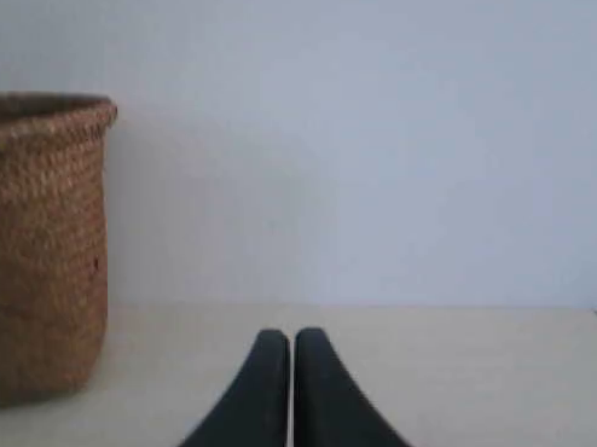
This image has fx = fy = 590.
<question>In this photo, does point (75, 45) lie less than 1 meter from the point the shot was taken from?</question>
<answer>Yes</answer>
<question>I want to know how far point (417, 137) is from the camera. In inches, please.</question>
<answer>25 inches or so.</answer>
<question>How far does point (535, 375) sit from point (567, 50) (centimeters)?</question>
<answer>Roughly 33 centimeters in a straight line.</answer>
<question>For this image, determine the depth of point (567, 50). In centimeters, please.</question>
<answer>Roughly 61 centimeters.</answer>
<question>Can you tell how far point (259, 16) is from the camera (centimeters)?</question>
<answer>59 centimeters or so.</answer>
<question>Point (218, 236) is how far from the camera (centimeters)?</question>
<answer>Point (218, 236) sits about 67 centimeters away.</answer>
